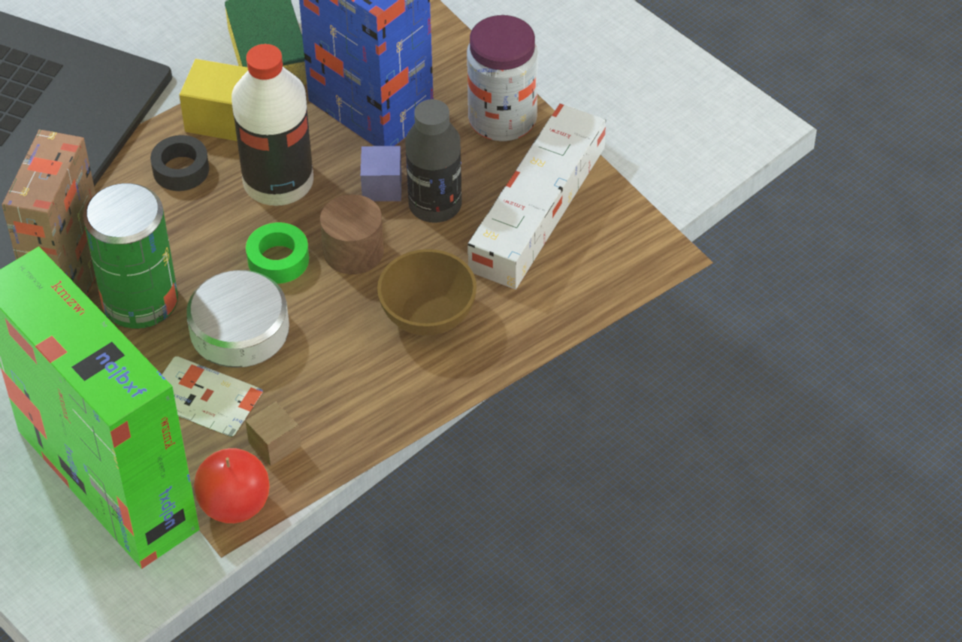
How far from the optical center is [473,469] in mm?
2821

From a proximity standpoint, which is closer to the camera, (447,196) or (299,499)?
(299,499)

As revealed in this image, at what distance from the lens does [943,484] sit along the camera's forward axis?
110.31 inches

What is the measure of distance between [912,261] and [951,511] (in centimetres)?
38.3

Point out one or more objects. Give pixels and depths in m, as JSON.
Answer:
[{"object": "can", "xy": [237, 319], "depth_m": 1.981}, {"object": "cylinder", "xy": [352, 234], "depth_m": 2.024}]

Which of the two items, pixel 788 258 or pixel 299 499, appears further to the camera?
pixel 788 258

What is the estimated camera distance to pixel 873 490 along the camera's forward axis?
2797 millimetres

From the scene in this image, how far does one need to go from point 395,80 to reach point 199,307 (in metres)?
0.277

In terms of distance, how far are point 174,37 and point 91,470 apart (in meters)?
0.564

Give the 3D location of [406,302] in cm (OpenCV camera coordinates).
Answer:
(-6.5, -1.6, 203.0)

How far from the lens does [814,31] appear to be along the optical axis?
3.273m

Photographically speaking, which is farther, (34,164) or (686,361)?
(686,361)

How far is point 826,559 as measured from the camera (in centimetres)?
273.8

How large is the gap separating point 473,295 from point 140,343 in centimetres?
28.8

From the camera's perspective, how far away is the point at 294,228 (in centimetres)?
206.3

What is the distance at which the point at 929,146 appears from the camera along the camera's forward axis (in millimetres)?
3137

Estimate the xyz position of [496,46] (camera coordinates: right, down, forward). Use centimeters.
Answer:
(1.4, -24.2, 207.4)

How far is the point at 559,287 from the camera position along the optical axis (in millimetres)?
2044
